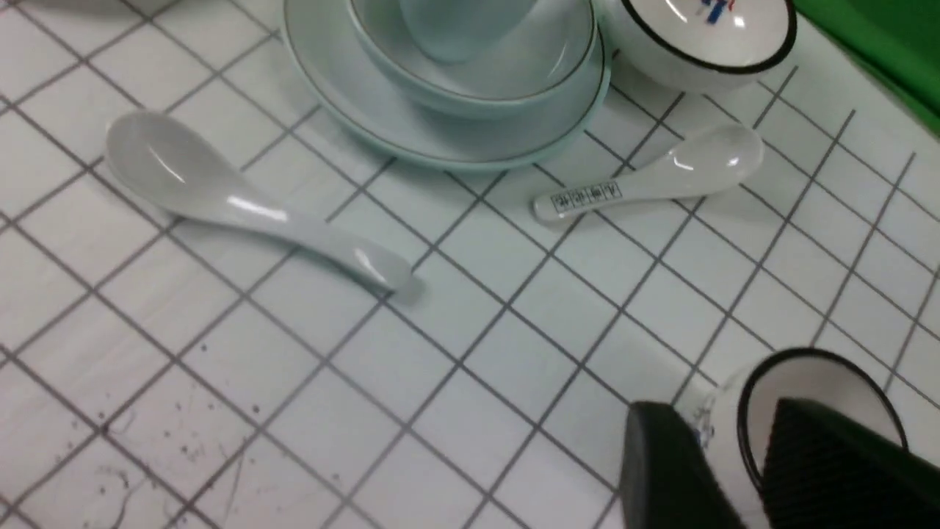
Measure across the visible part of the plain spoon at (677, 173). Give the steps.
True size ≈ 12.7 cm
Edges: (551, 221), (762, 142)
Size in pixels = √((762 - 551)² + (221 - 142)²) = 225 px
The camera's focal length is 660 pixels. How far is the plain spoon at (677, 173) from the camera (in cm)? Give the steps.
Depth = focal length · true size / size in pixels = 660 · 12.7 / 225 = 37.3 cm
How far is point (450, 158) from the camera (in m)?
0.334
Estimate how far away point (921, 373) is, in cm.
37.5
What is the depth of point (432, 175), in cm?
34.7
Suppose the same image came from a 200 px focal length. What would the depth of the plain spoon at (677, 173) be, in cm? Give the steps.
Depth = focal length · true size / size in pixels = 200 · 12.7 / 225 = 11.3 cm
